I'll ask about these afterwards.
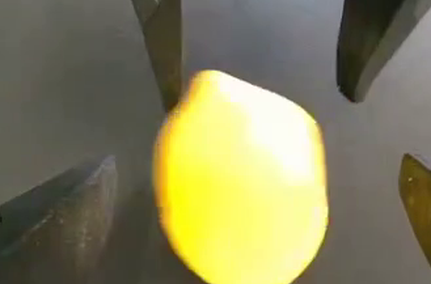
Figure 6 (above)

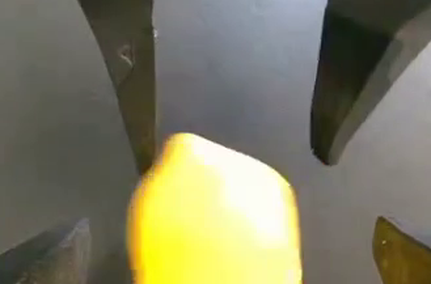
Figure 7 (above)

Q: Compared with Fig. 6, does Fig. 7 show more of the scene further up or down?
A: Up
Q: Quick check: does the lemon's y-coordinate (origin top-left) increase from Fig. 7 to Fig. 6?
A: No
